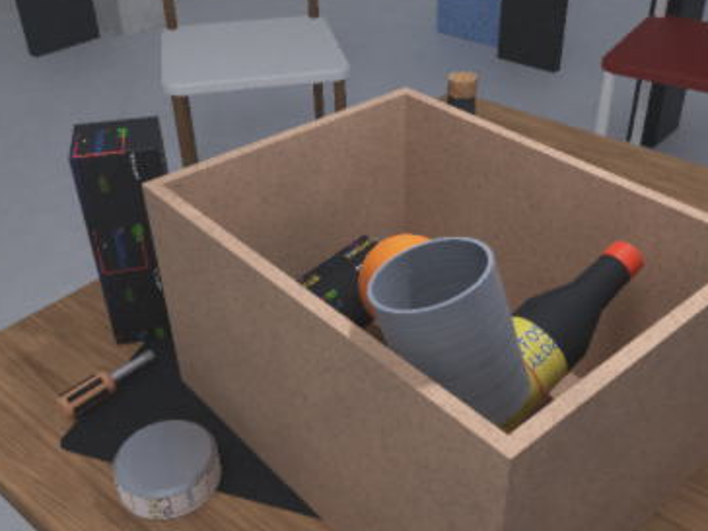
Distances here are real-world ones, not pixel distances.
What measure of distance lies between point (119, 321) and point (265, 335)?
0.940 ft

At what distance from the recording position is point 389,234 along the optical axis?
89.7cm

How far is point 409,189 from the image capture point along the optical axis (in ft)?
2.867

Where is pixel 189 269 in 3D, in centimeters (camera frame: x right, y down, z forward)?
(-13.5, 0.3, 66.8)

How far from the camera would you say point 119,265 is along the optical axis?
79.4 centimetres

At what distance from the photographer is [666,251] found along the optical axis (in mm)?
643

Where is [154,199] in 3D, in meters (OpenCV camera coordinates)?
(-0.163, -0.054, 0.667)

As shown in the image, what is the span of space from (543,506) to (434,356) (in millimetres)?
112

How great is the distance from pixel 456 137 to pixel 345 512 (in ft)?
1.215

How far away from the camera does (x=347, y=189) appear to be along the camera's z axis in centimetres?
82.1

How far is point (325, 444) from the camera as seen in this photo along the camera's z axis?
59.6cm

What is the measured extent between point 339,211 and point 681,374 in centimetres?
39.1

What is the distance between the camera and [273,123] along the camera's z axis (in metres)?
2.744

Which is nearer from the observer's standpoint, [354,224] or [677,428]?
[677,428]

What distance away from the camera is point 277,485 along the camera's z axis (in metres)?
0.690

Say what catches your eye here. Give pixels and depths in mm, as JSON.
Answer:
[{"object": "can", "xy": [168, 469], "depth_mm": 663}, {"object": "screwdriver", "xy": [96, 388], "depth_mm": 765}, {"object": "box", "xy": [123, 220], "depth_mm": 767}, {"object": "mug", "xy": [458, 329], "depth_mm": 467}]
